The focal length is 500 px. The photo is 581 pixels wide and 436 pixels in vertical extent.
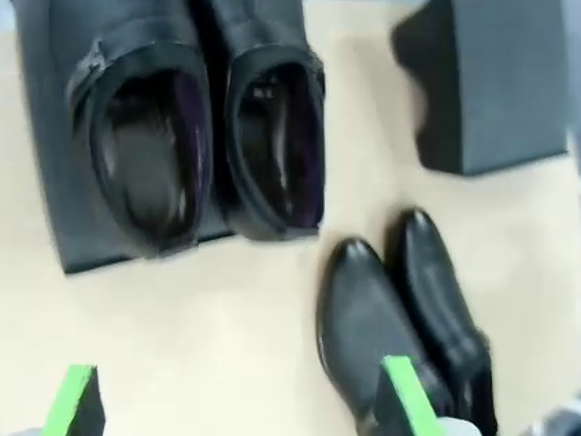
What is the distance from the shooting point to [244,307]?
447mm

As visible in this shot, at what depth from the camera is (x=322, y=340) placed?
46.9 cm

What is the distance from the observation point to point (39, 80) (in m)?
0.289

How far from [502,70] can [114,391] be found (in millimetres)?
497

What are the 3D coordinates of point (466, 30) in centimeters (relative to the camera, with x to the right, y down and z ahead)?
(17.8, -18.5, 45.0)

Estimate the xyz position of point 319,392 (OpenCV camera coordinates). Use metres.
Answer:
(0.032, 0.175, 0.478)

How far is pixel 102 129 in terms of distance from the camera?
25.3 centimetres

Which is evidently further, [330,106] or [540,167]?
[540,167]

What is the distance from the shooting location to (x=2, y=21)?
3.389ft

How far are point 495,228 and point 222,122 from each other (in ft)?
1.421

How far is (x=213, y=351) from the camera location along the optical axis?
433 millimetres

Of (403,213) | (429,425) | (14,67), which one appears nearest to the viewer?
(429,425)

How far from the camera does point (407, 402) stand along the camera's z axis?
0.112 metres

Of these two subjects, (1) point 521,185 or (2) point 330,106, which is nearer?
(2) point 330,106

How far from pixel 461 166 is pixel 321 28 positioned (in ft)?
0.664

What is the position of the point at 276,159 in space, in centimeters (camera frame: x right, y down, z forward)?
(-0.8, -3.5, 30.1)

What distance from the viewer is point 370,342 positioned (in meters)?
0.448

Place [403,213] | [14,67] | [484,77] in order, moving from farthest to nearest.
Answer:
[403,213]
[484,77]
[14,67]

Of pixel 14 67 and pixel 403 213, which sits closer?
pixel 14 67

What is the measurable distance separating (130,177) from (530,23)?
18.73 inches

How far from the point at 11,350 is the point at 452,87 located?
475mm

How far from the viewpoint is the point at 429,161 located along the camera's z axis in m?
0.526

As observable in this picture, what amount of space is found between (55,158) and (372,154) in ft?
1.050
